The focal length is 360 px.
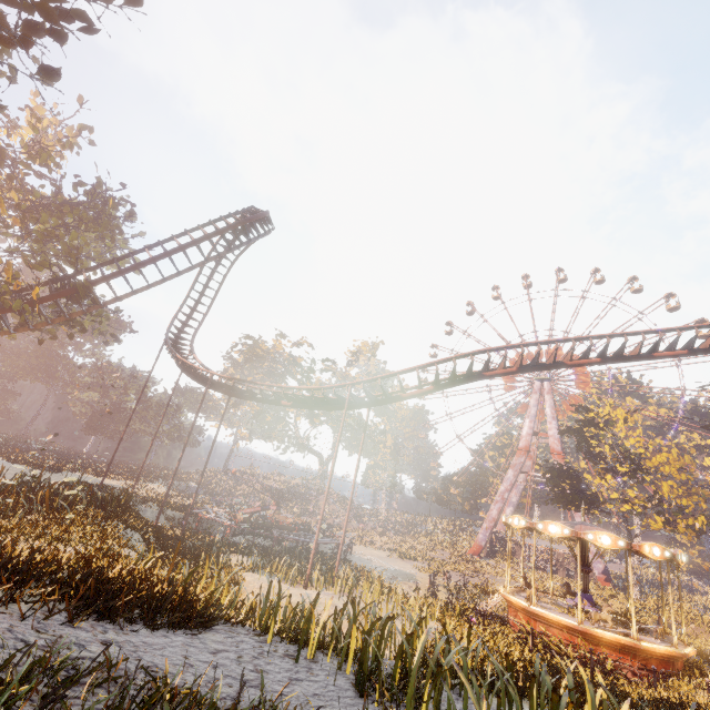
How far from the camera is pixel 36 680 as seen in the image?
8.96ft

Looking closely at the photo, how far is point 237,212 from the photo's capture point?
24797mm

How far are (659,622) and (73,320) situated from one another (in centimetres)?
3382

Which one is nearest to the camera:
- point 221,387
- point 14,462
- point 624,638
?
point 624,638

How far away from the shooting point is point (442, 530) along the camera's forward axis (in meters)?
72.2

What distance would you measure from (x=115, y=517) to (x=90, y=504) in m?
3.29

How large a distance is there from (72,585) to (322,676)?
421 centimetres

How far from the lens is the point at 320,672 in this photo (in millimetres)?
5609

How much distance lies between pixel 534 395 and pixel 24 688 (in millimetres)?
60461

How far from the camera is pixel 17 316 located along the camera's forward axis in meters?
22.5

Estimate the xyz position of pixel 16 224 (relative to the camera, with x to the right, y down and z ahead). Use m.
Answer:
(-16.50, -6.35, 17.28)

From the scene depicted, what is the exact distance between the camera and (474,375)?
722 inches

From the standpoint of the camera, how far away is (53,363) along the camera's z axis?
58.8m

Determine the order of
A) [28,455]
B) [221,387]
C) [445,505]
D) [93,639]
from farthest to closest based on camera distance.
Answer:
[445,505], [28,455], [221,387], [93,639]

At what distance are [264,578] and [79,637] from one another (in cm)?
1187

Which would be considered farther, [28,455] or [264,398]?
[28,455]

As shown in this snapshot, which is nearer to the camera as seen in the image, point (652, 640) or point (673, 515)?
point (652, 640)

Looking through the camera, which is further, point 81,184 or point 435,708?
point 81,184

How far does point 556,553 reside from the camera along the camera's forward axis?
46.0 m

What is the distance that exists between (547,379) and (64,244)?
59166 mm

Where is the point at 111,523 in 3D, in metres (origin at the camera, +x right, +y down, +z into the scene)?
(-9.50, 6.55, 13.84)

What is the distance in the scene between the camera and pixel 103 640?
179 inches

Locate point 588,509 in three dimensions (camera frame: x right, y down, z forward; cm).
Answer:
(2333, 1546, 3547)
